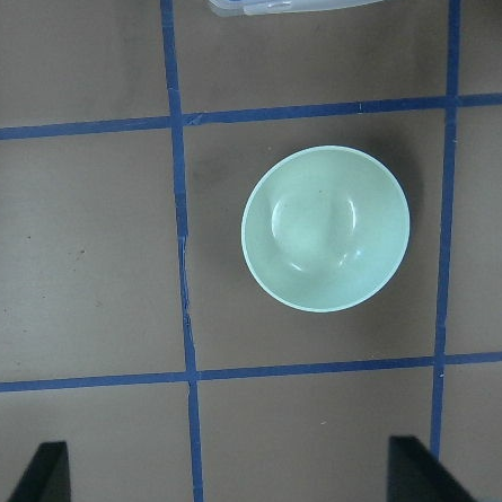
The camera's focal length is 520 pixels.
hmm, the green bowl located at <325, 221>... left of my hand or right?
My answer: right.
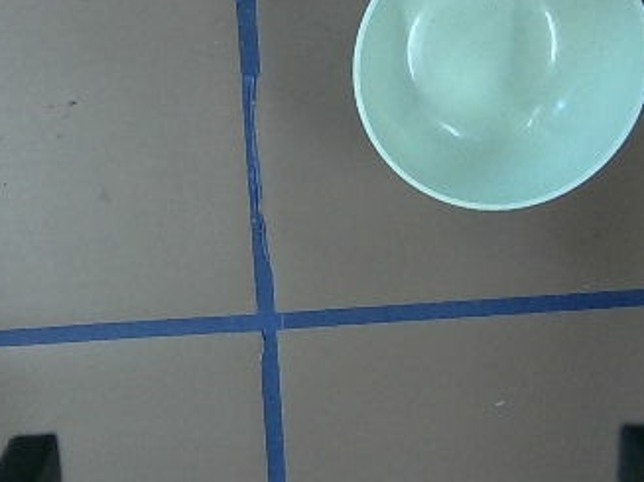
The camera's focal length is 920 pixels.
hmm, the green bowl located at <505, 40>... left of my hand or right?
My answer: right.
